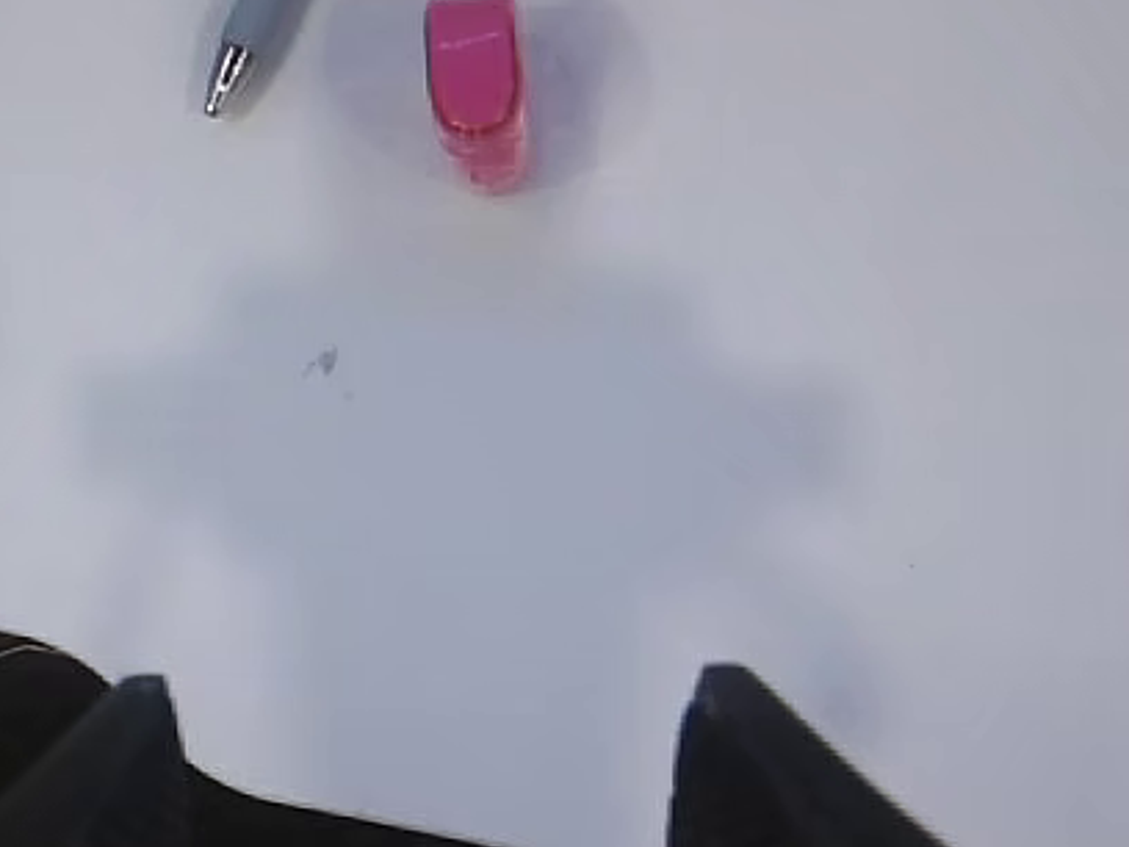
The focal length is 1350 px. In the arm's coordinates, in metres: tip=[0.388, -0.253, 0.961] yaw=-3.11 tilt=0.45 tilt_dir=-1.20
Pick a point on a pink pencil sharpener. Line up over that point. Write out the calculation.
Pink pencil sharpener: at (471, 31)
Spot straight below the gripper: (531, 536)
Offset right in the image ~ -0.010 m
Offset up in the image ~ 0.104 m
Image right, in the arm's axes = (cos(yaw), sin(yaw)) = (cos(-3.11), sin(-3.11)) = (-1.000, -0.032)
Image up, in the arm's axes = (-sin(yaw), cos(yaw)) = (0.032, -1.000)
Move = offset right * image right + offset up * image up = -0.010 * (-1.000, -0.032) + 0.104 * (0.032, -1.000) = (0.013, -0.104) m
Target = tip + move = (0.388, -0.253) + (0.013, -0.104) = (0.401, -0.357) m
Distance to move = sqrt(0.013**2 + (-0.104)**2) = 0.105 m
Lined up already (within 0.02 m)? 0.105 >= 0.02, so no
